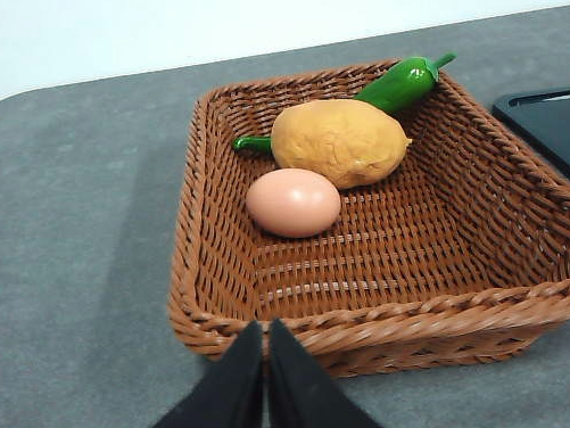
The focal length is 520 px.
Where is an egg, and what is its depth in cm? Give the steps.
Location: (291, 202)
Opposite edges: (246, 203), (340, 203)
Size in the image = 340 − 246 = 94 px
Physical size ≈ 5.8 cm
Distance = focal length × physical size ÷ size in the image = 520 × 5.8 ÷ 94 = 32.1 cm
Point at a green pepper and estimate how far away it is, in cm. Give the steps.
Location: (412, 76)
Opposite edges: (396, 64), (420, 96)
Size in the image = √((420 − 396)² + (96 − 64)²) = 40 px
Physical size ≈ 3.0 cm
Distance = focal length × physical size ÷ size in the image = 520 × 3.0 ÷ 40 = 39.0 cm
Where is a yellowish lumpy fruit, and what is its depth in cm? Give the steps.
Location: (341, 139)
Opposite edges: (277, 118), (400, 162)
Size in the image = √((400 − 277)² + (162 − 118)²) = 131 px
Physical size ≈ 8.9 cm
Distance = focal length × physical size ÷ size in the image = 520 × 8.9 ÷ 131 = 35.3 cm
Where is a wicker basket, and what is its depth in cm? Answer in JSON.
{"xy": [447, 262], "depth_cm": 29.5}
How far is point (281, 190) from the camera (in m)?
0.31
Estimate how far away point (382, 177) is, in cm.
35.1
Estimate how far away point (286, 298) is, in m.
0.29
